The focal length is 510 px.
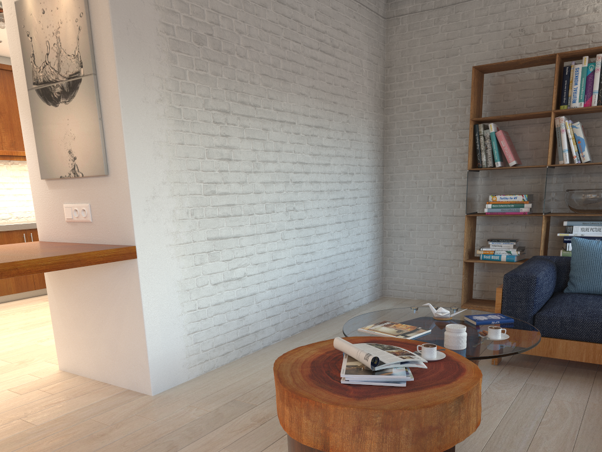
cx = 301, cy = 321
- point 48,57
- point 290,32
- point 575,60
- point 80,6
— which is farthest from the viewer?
point 575,60

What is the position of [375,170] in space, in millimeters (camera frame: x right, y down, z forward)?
(778, -1562, 5319)

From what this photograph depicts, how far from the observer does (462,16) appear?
4731 mm

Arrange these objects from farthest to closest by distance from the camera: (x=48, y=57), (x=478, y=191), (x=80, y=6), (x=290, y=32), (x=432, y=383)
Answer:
(x=478, y=191), (x=290, y=32), (x=48, y=57), (x=80, y=6), (x=432, y=383)

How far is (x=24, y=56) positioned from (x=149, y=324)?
1.76 m

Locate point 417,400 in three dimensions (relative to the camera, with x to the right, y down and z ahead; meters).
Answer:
(0.42, 0.28, 1.85)

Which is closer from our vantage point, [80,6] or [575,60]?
[80,6]

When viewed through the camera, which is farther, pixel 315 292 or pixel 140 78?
pixel 315 292

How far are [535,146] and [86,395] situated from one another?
4273mm

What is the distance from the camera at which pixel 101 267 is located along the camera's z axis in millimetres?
3145

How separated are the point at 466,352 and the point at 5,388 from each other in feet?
9.48

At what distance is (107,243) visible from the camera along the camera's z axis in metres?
3.06

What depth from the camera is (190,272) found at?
3.30 metres

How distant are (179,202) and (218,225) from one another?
38 cm

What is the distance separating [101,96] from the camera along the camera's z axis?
9.20 feet

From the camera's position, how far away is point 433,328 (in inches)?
115

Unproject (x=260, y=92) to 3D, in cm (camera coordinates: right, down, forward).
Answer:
(-29, -164, 366)

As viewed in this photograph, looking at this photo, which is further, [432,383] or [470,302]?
[470,302]

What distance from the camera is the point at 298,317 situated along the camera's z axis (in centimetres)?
441

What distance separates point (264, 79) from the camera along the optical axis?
3.69 metres

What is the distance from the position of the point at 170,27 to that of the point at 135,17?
0.80ft

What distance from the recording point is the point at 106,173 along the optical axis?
2896 mm

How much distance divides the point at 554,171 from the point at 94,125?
12.6 ft
